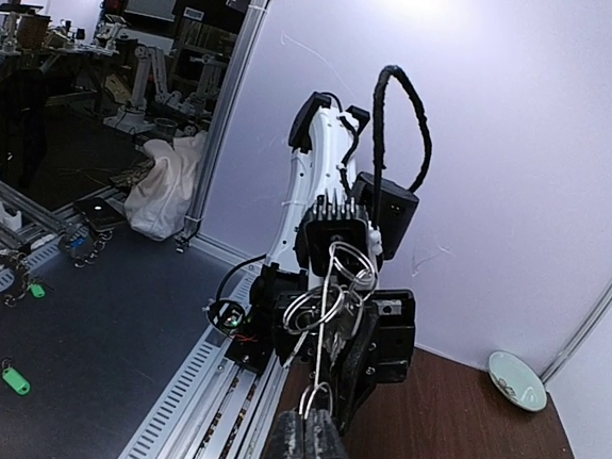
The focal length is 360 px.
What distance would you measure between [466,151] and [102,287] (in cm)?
73.3

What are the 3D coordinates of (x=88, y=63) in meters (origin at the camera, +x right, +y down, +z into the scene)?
(-2.488, -1.917, 3.332)

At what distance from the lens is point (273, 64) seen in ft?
2.17

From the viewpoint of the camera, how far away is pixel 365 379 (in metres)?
0.23

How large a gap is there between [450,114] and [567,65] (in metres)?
0.28

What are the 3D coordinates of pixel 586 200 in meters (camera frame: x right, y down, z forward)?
(0.624, -0.064, 0.633)

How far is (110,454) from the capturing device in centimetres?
33.3

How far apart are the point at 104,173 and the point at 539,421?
280.9 cm

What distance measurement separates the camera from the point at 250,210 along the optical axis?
0.79 meters

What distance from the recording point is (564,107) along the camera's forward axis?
0.57 meters

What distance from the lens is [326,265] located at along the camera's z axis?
209mm

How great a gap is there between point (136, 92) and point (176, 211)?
72.0 centimetres

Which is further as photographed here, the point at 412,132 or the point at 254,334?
the point at 412,132

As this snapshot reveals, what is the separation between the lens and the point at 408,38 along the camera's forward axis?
23.46 inches

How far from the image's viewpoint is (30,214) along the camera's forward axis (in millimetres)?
629

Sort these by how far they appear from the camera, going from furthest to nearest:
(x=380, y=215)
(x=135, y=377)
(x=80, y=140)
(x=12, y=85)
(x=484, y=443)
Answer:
1. (x=80, y=140)
2. (x=12, y=85)
3. (x=484, y=443)
4. (x=135, y=377)
5. (x=380, y=215)

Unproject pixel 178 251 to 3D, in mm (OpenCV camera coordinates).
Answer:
(-278, 49, 753)

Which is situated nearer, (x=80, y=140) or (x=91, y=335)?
(x=91, y=335)

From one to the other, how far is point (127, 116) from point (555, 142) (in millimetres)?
1323

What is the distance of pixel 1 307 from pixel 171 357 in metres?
0.30

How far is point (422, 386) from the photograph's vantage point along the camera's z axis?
64.8 centimetres

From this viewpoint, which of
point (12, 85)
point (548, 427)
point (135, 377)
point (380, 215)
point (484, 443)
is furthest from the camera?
point (12, 85)

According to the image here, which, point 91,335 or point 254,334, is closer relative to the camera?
point 91,335
